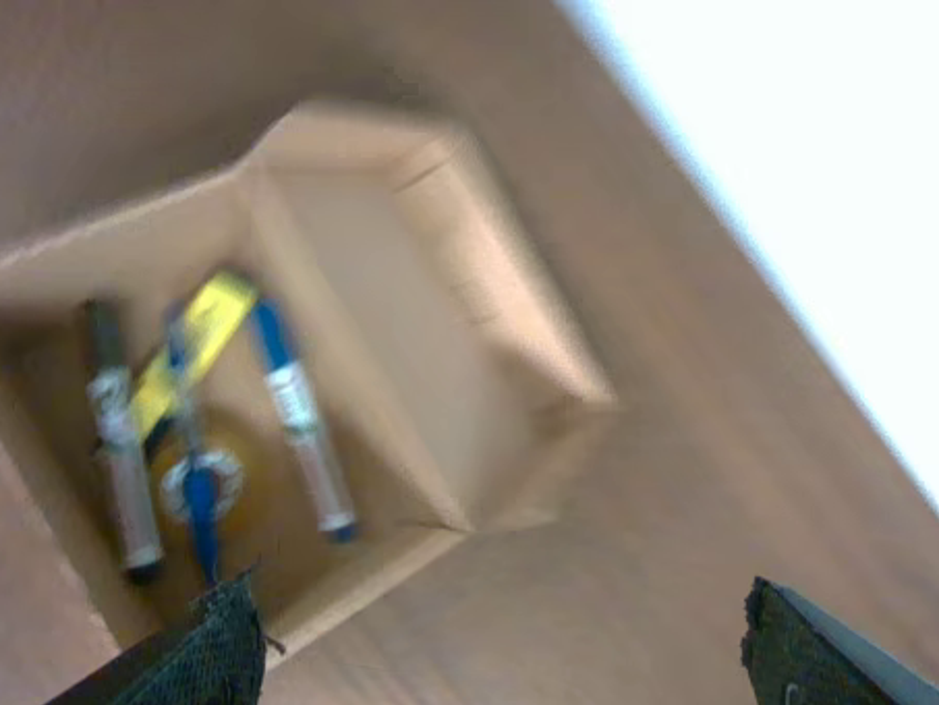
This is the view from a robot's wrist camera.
Prompt: Would a person carrying the container at pixel x=413, y=291 over to the yellow pen at pixel x=197, y=355 have to move it toward the right or the left side of the photo?
1: right
2: left
Response: 2

Prompt: To line up with the dark marker at pixel x=117, y=448, should the gripper sidestep left or right?
1: left
2: right
Response: 1

Prompt: The direction from the dark marker at pixel x=117, y=448 to the container at pixel x=413, y=291 in the image: down or up?
1: up
2: down
Response: 1

Prompt: Does the gripper lie to the left of the blue marker at pixel x=299, y=424?
1: Yes
2: No
Response: 2

Prompt: If someone slid the blue marker at pixel x=299, y=424 over to the container at pixel x=413, y=291, would it travel up or down in the frame?
1: down
2: up
Response: 2

